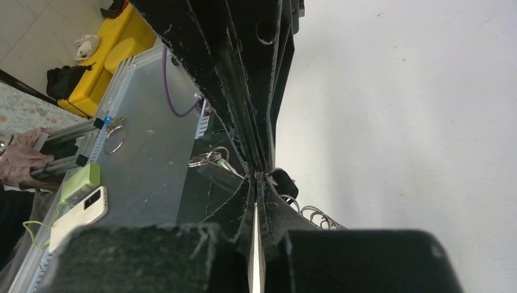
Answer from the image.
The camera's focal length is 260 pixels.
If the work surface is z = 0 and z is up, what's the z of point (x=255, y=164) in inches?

Measured up from the work surface, point (x=255, y=164) is at 9.7 inches.

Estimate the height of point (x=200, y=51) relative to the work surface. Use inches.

Point (x=200, y=51) is 12.0 inches above the work surface.

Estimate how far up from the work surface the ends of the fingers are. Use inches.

To bring its tips level with the work surface, the hand must descend 9.2 inches.

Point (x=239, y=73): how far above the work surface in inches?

Relative to the work surface, the height of point (x=239, y=73) is 11.4 inches.

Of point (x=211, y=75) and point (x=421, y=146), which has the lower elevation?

Of point (x=211, y=75) and point (x=421, y=146), point (x=421, y=146) is lower.

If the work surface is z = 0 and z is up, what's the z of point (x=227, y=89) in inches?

Point (x=227, y=89) is 11.3 inches above the work surface.

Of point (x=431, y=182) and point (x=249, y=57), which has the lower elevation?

The one that's lower is point (x=431, y=182).

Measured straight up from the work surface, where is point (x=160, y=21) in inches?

Relative to the work surface, the height of point (x=160, y=21) is 12.7 inches.

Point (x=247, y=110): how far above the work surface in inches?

Point (x=247, y=110) is 10.8 inches above the work surface.

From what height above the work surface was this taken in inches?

The lens's height over the work surface is 14.0 inches.

